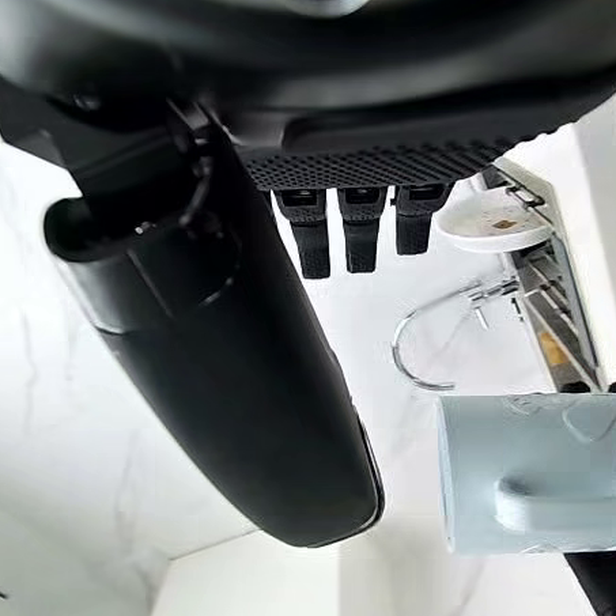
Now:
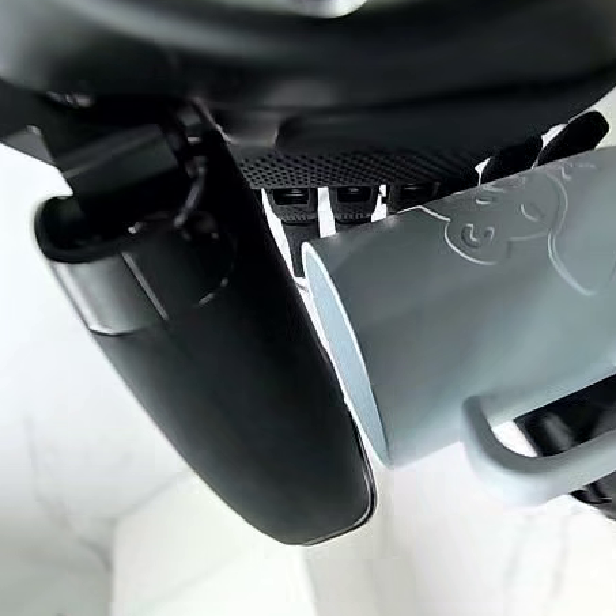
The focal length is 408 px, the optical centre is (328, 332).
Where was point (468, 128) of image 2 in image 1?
on the gripper
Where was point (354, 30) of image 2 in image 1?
on the gripper
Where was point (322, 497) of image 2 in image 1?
on the gripper
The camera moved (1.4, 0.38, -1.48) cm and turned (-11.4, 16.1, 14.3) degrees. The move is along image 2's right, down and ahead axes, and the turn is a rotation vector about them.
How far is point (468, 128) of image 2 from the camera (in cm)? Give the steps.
Match in image 1: it moves with the camera, so can't triangulate
Depth ≈ 6.0 cm
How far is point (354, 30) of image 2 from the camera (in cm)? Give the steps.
Match in image 1: it moves with the camera, so can't triangulate
Depth ≈ 4.5 cm
